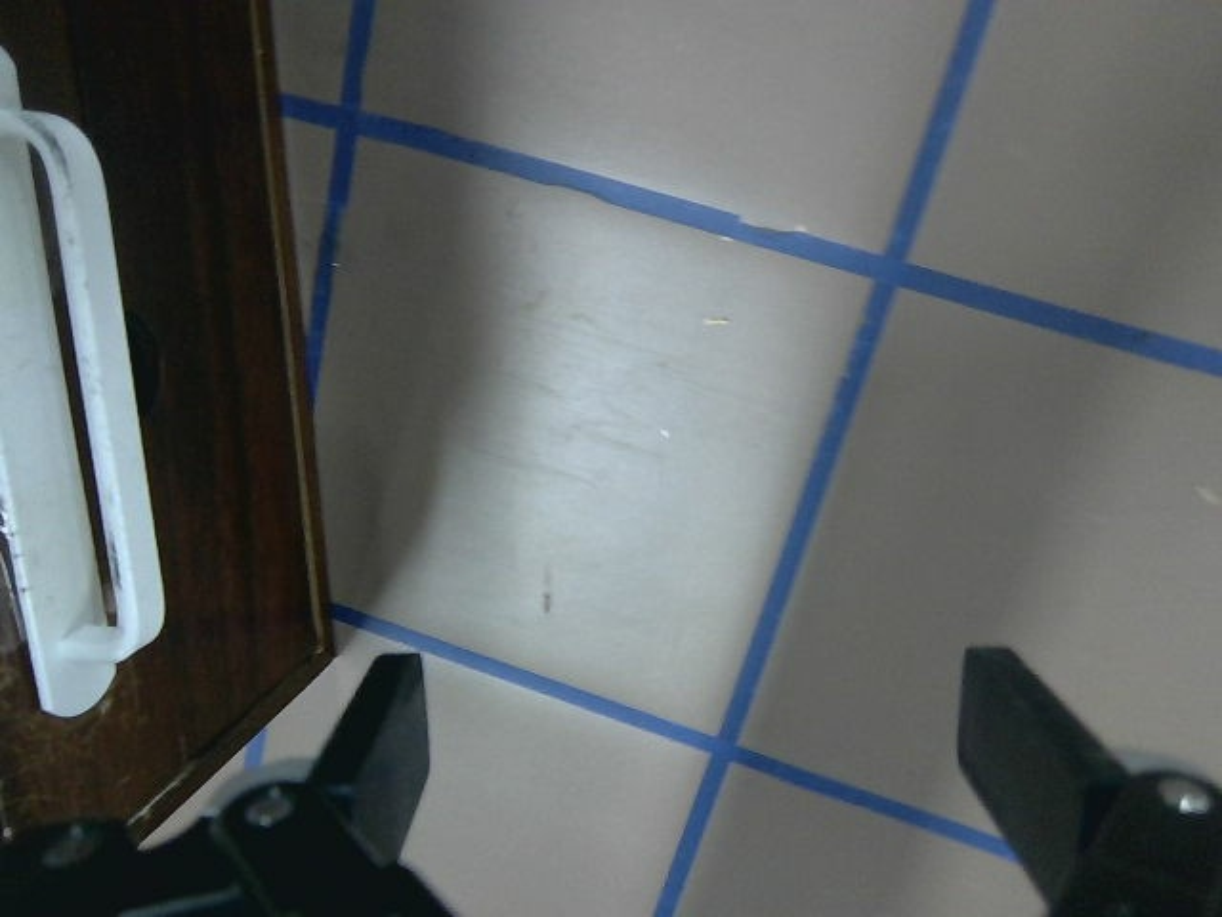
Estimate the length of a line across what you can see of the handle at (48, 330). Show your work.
Physical span ≈ 19.3 cm
Edges: (10, 60), (101, 694)
Span in the image = √((101 - 10)² + (694 - 60)²) = 640 px
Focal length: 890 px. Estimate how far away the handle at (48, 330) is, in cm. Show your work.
Distance = focal length · physical span / span in the image = 890 · 19.3 / 640 = 26.8 cm
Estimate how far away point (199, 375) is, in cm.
34.2
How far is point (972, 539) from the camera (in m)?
0.38
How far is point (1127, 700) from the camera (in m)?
0.38
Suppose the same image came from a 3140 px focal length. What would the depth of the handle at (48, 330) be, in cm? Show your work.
Distance = focal length · physical span / span in the image = 3140 · 19.3 / 640 = 94.7 cm
